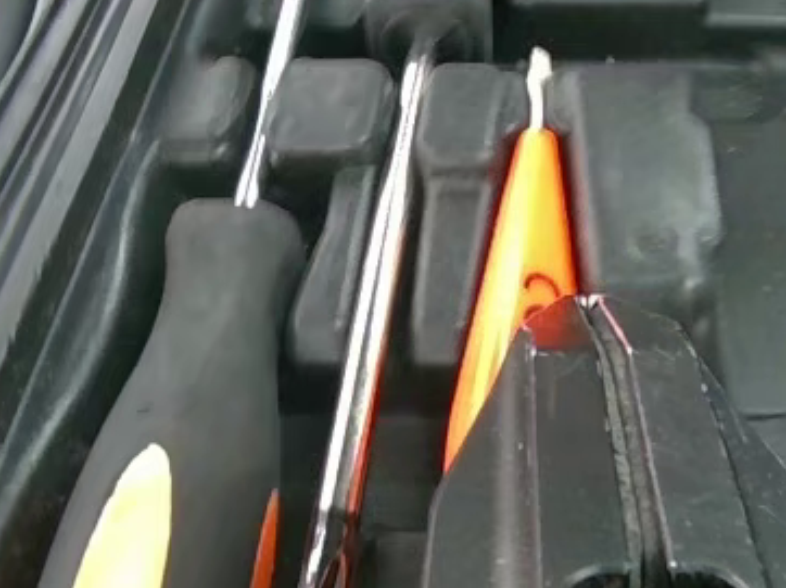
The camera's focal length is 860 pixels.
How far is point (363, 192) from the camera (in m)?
0.121
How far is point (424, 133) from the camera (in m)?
0.122
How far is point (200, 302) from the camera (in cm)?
10.5
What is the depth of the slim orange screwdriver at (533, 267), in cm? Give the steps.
Actual size ≈ 1.2 cm
Opposite edges: (487, 257), (574, 277)
Size in pixels = √((574 - 487)² + (277 - 257)²) = 89 px
Distance from the camera = focal length × actual size / size in pixels = 860 × 1.2 / 89 = 11.6 cm
